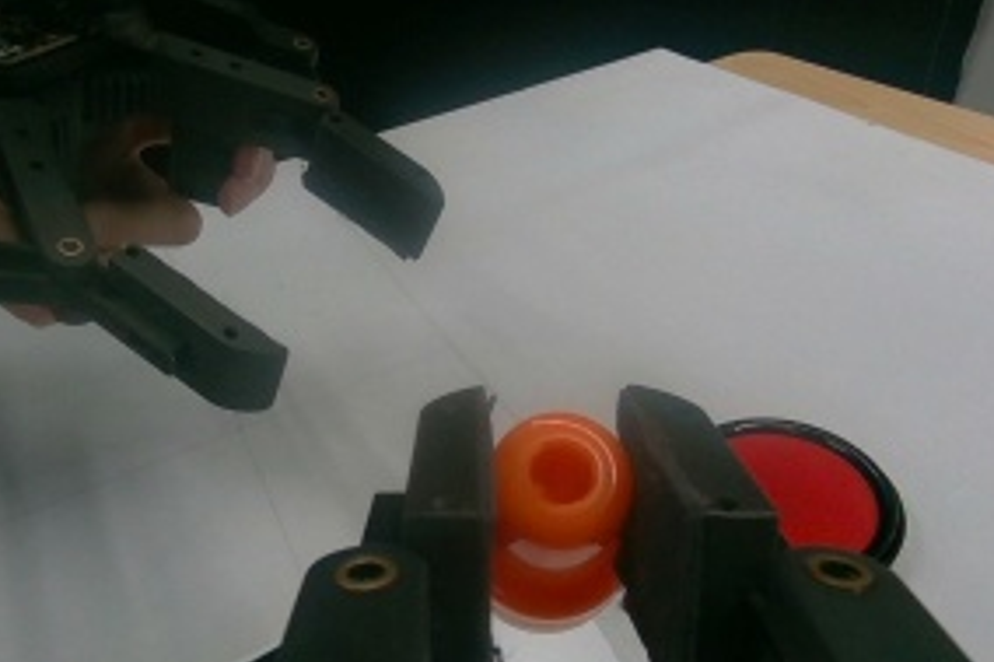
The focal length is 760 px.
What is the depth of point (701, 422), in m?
0.094
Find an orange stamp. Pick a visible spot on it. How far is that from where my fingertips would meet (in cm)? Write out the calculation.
Where the fingertips would meet: pixel (548, 453), depth ≈ 11.2 cm
Orange stamp: pixel (558, 506), depth ≈ 9.2 cm
Ahead = object depth − fingertip depth = 9.2 − 11.2 = -2.0 cm
Right of the fingertips ≈ 0.0 cm
Down from the fingertips ≈ 0.5 cm
Straight-line distance = √(ahead² + right² + down²) = √((-2.0)² + 0.0² + 0.5²) = 2.1 cm
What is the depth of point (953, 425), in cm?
25.6
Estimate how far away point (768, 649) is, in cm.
7.1
